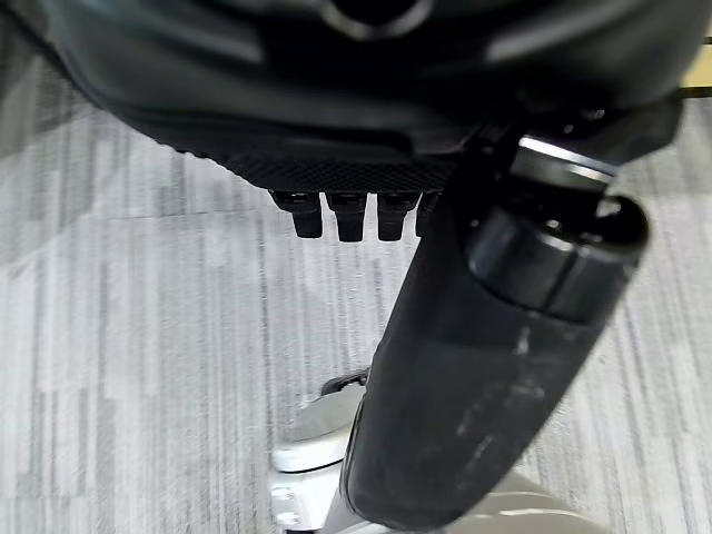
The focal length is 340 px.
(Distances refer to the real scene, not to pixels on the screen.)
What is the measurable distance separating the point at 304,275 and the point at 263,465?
1.097ft

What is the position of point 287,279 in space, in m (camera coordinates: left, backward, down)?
(0.158, -0.629, -0.002)

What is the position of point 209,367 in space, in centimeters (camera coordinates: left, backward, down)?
(29.0, -60.4, 15.4)

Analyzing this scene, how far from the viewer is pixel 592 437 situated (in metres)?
0.58

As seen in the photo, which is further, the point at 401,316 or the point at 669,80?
the point at 401,316

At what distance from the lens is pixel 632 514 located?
55.8 cm

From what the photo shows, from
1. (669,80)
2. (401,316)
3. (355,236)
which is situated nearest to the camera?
(669,80)

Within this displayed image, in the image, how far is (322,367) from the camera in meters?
0.60

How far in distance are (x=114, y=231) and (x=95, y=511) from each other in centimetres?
49.1

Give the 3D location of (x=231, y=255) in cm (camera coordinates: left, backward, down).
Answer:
(26.5, -63.7, -4.9)

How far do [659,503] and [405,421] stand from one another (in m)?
0.77

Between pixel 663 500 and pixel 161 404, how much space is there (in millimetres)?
875

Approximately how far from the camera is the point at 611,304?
45 millimetres

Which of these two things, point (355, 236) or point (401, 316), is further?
point (355, 236)

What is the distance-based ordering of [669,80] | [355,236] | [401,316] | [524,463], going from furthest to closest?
[524,463]
[355,236]
[401,316]
[669,80]

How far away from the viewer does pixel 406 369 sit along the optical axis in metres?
0.06

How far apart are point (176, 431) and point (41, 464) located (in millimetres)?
245

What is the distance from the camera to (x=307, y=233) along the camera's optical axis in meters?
0.18

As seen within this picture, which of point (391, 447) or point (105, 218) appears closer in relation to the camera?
point (391, 447)

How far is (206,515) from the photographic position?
0.56m

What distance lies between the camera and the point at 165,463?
57.9 cm

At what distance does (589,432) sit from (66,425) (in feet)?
2.99

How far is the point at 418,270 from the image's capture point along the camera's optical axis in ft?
0.20
